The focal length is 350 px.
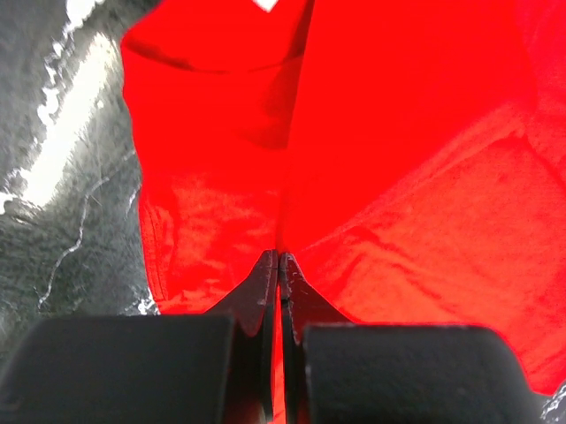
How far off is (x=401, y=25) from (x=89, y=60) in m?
0.175

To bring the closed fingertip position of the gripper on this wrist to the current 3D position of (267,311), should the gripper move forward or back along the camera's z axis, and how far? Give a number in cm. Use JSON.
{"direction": "back", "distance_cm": 6.7}

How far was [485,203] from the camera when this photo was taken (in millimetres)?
298

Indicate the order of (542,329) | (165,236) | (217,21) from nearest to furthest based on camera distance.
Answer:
(217,21) < (165,236) < (542,329)

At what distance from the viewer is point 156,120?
0.190m

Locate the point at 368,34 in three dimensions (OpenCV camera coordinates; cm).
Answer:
(4.9, -10.6, 20.0)

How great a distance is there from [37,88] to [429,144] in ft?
0.775

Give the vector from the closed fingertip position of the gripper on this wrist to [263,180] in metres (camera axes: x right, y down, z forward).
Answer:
(-0.012, -0.042, 0.080)

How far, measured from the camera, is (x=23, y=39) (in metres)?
0.165

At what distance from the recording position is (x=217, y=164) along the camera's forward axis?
0.701 feet

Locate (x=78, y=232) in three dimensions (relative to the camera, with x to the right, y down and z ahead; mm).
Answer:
(-129, 11, 214)

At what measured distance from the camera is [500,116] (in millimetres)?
248

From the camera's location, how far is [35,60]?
17.0 centimetres

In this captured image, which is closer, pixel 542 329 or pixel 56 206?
pixel 56 206

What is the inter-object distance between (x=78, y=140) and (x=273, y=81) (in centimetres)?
11.5

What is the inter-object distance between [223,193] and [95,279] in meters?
0.105

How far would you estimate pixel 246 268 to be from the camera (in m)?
0.255

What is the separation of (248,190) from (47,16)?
0.137 meters

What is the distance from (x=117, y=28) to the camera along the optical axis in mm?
173

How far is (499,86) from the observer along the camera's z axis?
23.6 cm

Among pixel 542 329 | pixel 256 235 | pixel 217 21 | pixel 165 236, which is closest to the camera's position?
pixel 217 21

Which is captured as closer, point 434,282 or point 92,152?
point 92,152

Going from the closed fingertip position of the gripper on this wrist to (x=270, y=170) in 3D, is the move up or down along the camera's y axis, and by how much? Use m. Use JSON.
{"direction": "up", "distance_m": 0.049}

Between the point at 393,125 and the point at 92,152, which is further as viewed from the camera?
the point at 393,125

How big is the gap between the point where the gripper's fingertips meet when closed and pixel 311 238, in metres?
0.102

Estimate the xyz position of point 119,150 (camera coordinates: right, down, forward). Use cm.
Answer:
(-9.6, -3.8, 19.9)

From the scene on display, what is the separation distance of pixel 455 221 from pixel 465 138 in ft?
0.262
